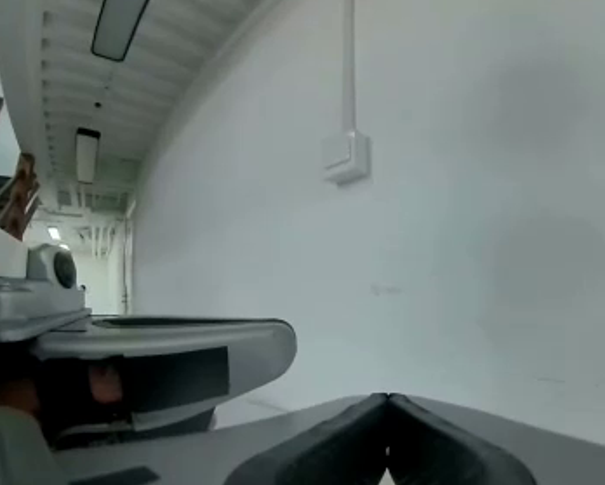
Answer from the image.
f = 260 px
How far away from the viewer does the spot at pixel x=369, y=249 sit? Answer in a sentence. Judging by eye, the spot at pixel x=369, y=249 is 0.462 m from the camera.
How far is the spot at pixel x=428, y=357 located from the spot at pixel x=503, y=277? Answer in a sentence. Measured point to point, the spot at pixel x=428, y=357 and the spot at pixel x=503, y=277 are 0.174 m apart.
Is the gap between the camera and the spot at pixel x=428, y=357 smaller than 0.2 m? No.
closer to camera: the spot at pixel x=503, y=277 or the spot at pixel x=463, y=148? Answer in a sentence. Between the spot at pixel x=503, y=277 and the spot at pixel x=463, y=148, the one closer to the camera is the spot at pixel x=503, y=277.
